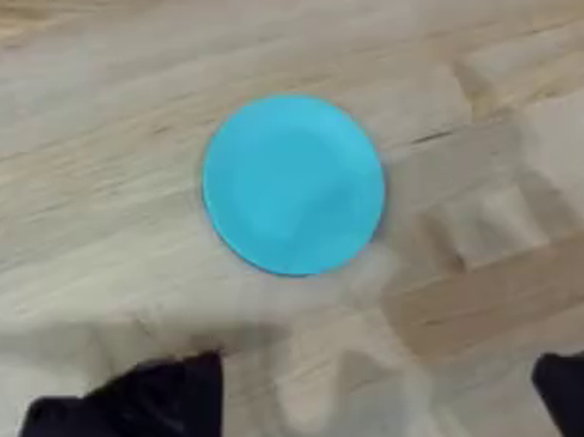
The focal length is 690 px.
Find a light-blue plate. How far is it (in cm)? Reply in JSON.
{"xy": [293, 171], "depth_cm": 43.4}
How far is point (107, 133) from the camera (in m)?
0.42
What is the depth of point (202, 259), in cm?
42.4
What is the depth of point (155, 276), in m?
0.42
